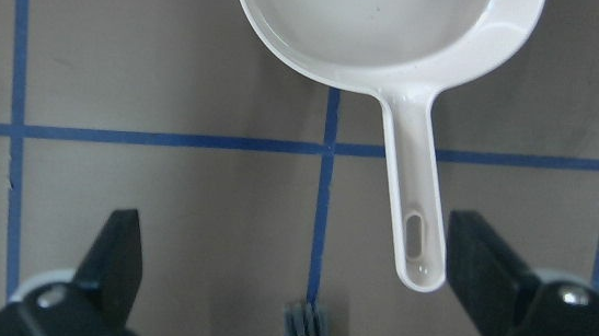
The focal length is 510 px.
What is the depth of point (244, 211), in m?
0.401
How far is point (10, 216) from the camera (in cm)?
39.0
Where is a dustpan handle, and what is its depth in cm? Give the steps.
Location: (413, 174)
Endpoints: (408, 93), (426, 291)
Span in the image = sqrt((426 - 408)**2 + (291 - 93)**2) = 199 px
Real span ~ 13.3 cm
Depth = focal length * real span / span in the image = 510 * 13.3 / 199 = 34.1 cm
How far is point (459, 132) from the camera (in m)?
0.410
